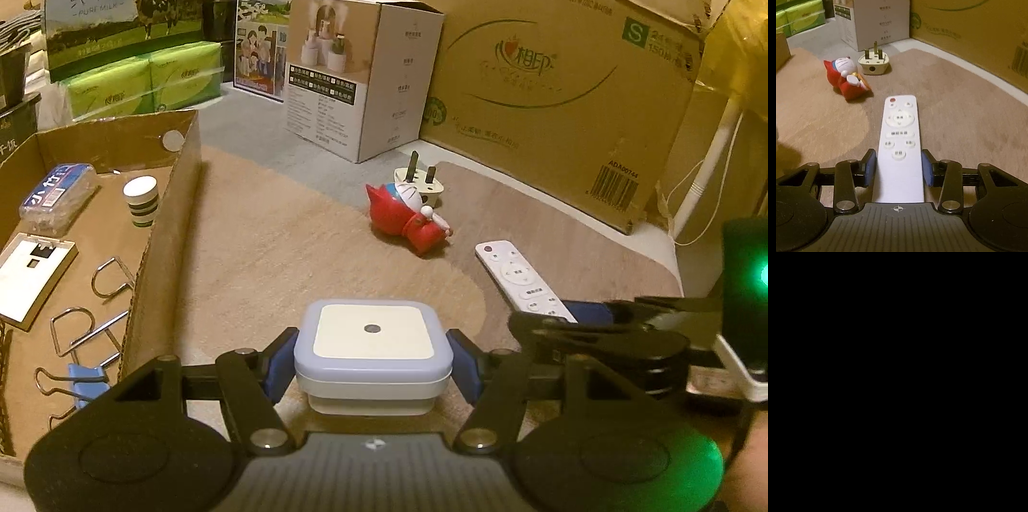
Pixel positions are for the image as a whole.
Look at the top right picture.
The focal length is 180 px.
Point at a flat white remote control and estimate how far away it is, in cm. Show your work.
Location: (900, 136)
Opposite edges: (878, 149), (921, 148)
Span in the image = √((921 - 878)² + (149 - 148)²) = 43 px
True span ≈ 3.5 cm
Distance from the camera = focal length · true span / span in the image = 180 · 3.5 / 43 = 14.7 cm
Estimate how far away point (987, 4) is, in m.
0.224
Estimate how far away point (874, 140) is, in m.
0.186
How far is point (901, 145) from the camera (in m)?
0.144
